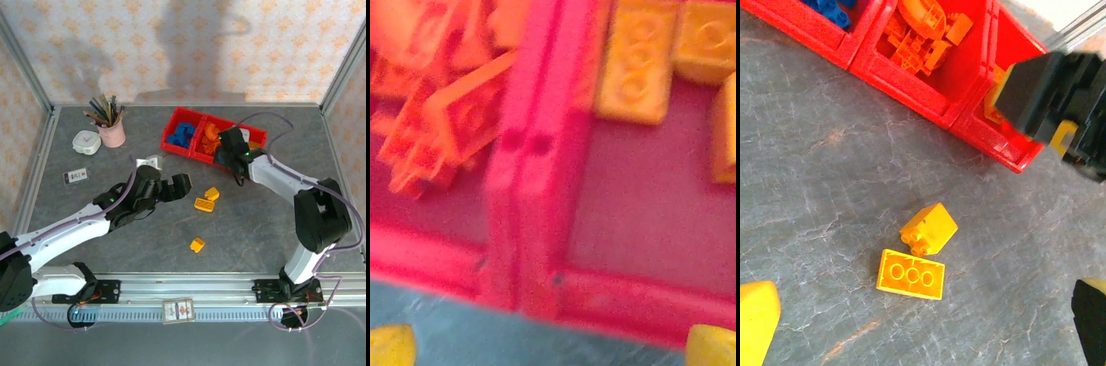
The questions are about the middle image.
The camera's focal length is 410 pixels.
<question>Quick one: is the orange legos at (x=431, y=81) leftward of the tool tip?
[a] Yes
[b] No</question>
<answer>[a] Yes</answer>
<question>To center the gripper on the yellow legos at (x=702, y=50), go left or right?
[a] left
[b] right</question>
<answer>[b] right</answer>
<question>Tell me the along-axis distance from the gripper's tips to the orange legos at (x=431, y=81).
[a] 20.1 cm
[b] 13.0 cm
[c] 31.2 cm
[d] 48.4 cm</question>
<answer>[b] 13.0 cm</answer>
